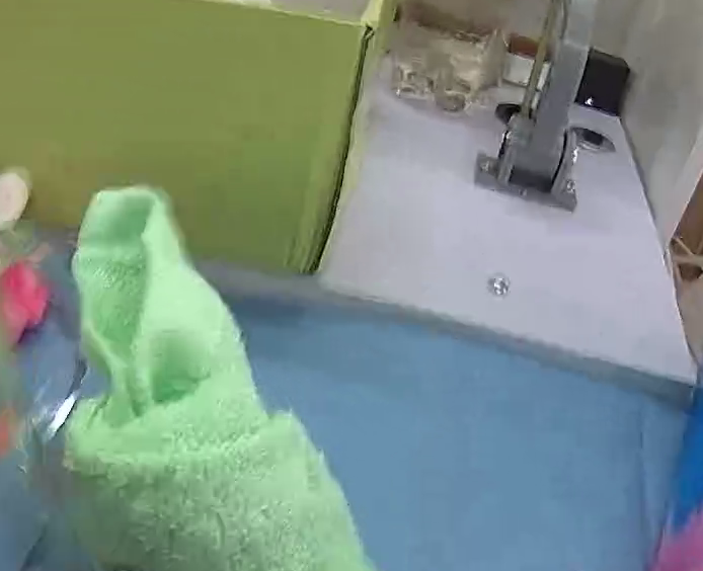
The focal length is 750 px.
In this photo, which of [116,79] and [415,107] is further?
[415,107]

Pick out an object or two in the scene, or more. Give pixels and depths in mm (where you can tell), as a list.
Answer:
- rolled green towel (215, 464)
- green box (33, 81): 213 mm

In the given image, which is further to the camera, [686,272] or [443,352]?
[686,272]

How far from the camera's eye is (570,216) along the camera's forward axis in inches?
12.62

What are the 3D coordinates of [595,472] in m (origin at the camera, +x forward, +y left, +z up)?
(0.221, -0.076, -0.056)

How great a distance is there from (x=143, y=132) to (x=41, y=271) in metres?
0.061

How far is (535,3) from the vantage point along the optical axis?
1.147 feet

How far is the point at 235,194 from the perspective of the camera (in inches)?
9.00

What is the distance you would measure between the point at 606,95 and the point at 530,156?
0.519 ft

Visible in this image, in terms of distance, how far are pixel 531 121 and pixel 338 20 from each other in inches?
5.60

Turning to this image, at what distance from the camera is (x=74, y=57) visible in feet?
0.679

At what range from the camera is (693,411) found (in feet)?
0.775

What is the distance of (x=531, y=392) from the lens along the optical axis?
240mm

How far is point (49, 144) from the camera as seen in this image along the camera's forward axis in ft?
0.741

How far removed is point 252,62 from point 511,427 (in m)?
0.133

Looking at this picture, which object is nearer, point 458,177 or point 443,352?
point 443,352

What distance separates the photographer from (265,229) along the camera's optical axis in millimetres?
235

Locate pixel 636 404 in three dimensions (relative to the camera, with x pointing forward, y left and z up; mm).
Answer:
(246, -99, -39)
